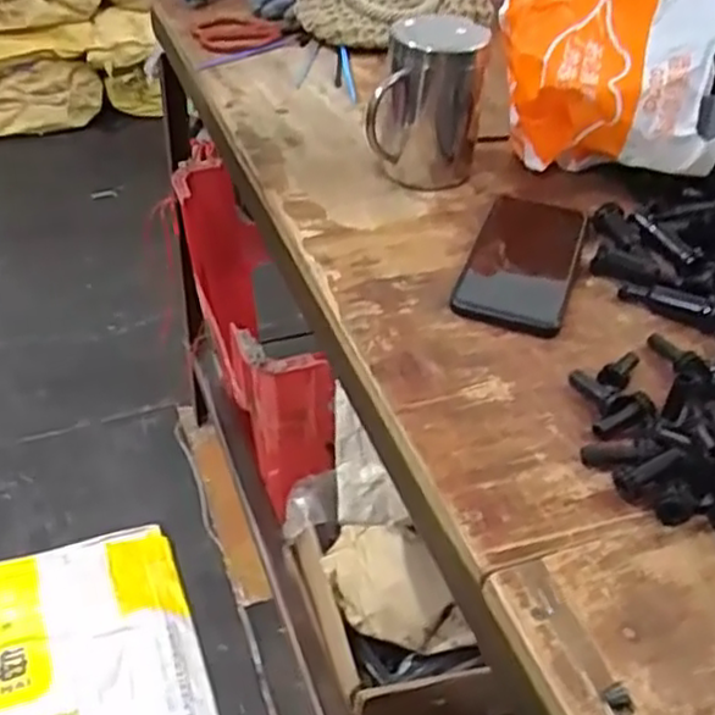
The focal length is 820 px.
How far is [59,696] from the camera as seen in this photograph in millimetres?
1052

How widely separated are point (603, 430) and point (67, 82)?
194.8cm

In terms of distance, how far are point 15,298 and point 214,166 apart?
89.1 centimetres

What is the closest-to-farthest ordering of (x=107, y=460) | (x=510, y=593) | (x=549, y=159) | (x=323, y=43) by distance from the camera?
(x=510, y=593), (x=549, y=159), (x=323, y=43), (x=107, y=460)

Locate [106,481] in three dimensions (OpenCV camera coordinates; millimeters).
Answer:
(-404, 199, 1313)

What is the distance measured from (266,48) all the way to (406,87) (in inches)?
12.25

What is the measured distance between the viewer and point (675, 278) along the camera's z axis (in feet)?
1.858

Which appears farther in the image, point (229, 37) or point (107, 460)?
point (107, 460)

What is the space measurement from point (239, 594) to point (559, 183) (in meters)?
0.795

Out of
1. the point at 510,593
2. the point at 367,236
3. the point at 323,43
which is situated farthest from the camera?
the point at 323,43

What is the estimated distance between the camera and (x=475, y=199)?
0.662 meters

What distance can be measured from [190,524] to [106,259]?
64.9 cm

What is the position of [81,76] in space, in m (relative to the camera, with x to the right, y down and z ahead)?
(-0.703, -0.716, 2.051)

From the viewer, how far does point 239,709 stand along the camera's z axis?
3.478 ft

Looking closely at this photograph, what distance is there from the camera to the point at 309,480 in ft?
3.470

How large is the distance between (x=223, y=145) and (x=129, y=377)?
0.561 meters

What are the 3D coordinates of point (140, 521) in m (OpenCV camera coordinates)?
(-0.335, 0.253, 1.262)

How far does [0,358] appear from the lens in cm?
155.9

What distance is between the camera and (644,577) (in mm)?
401

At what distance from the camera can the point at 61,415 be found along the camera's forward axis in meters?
1.401

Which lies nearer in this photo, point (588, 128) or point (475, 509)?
point (475, 509)

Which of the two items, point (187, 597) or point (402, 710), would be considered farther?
point (187, 597)

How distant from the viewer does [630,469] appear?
1.439 ft
